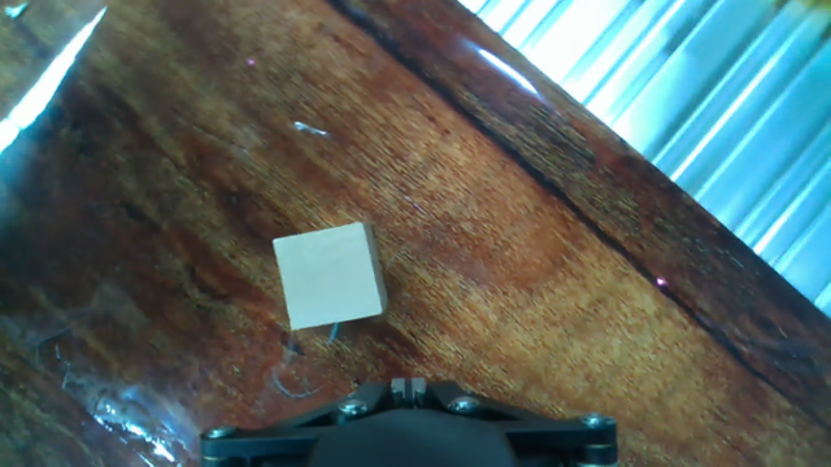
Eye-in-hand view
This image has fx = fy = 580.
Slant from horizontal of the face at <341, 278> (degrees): 1
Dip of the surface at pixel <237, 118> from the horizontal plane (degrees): 0
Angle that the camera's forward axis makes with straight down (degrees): 0
